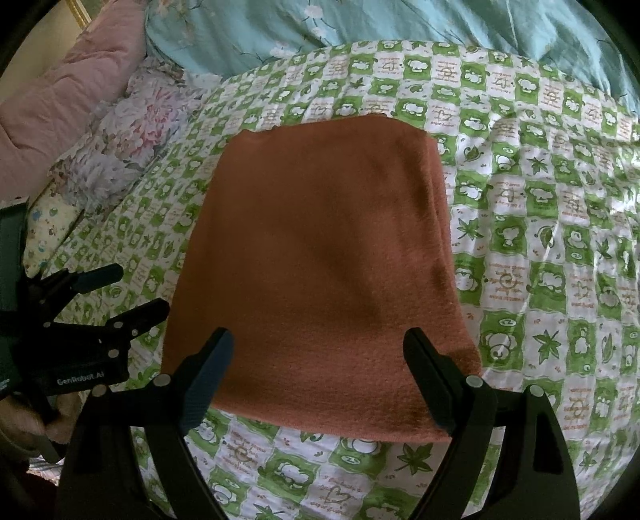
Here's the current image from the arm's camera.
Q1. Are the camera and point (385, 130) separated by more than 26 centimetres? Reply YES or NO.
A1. NO

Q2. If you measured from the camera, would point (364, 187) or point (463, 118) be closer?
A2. point (364, 187)

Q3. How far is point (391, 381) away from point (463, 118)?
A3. 28.7 centimetres

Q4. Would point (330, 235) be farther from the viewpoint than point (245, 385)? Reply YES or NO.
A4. YES

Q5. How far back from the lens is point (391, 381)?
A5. 12.5 centimetres

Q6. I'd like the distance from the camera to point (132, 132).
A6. 36.6 centimetres

